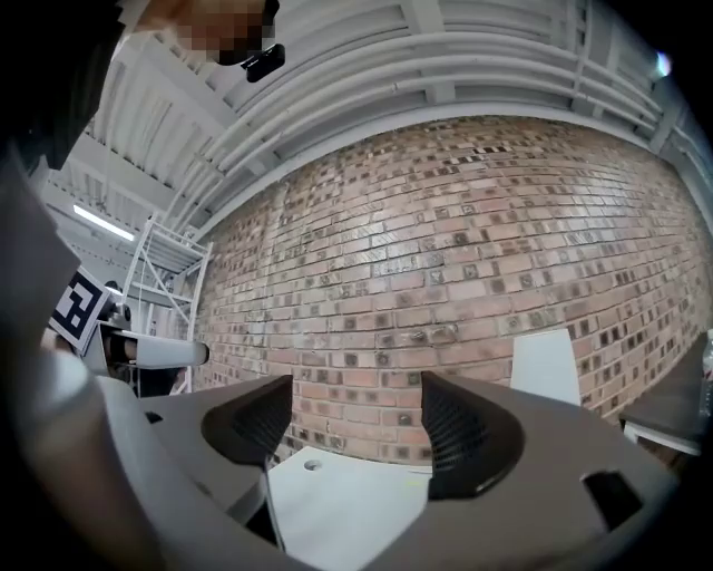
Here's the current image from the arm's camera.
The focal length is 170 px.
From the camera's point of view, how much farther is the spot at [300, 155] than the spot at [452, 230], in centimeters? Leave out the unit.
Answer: 64.4
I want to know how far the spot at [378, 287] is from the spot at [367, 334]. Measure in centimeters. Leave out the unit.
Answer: 16.3
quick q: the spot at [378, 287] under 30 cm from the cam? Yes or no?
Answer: No.
